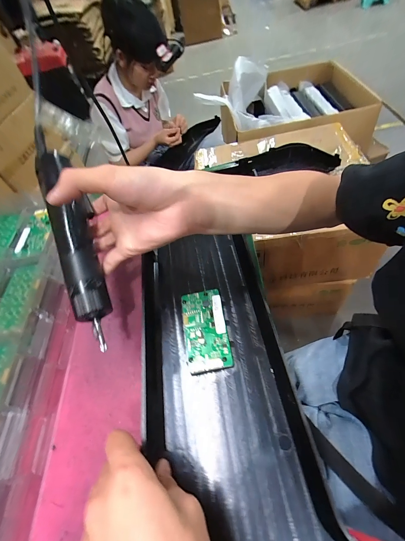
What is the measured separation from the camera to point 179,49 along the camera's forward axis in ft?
2.954

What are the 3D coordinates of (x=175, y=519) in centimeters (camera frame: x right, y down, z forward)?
(-1.6, 14.3, 14.2)

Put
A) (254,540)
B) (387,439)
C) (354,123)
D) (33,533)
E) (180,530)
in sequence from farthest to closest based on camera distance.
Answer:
1. (354,123)
2. (387,439)
3. (33,533)
4. (254,540)
5. (180,530)

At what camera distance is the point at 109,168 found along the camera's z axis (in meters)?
0.199

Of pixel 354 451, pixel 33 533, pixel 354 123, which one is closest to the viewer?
pixel 33 533

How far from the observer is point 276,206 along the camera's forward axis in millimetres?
265

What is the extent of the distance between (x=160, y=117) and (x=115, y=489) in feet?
4.376

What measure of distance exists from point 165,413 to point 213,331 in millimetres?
95

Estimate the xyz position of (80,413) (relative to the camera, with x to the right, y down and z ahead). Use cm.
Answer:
(-13.1, 15.3, 26.4)

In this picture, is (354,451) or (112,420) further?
(354,451)

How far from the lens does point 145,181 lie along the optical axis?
0.197 metres

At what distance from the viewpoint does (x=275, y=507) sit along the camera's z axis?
0.199 meters

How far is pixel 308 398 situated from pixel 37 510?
36.8 cm

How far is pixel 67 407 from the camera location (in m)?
0.270

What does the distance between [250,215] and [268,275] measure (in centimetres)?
61.4

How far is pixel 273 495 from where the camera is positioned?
0.203 meters

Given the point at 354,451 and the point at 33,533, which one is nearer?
the point at 33,533

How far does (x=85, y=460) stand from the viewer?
0.781ft

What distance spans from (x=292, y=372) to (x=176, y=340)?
250 mm

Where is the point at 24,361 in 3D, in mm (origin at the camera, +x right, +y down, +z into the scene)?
(-184, 94, 254)

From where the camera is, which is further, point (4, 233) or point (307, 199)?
point (4, 233)

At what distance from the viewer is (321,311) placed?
100.1cm

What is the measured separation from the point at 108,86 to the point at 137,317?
1.022m
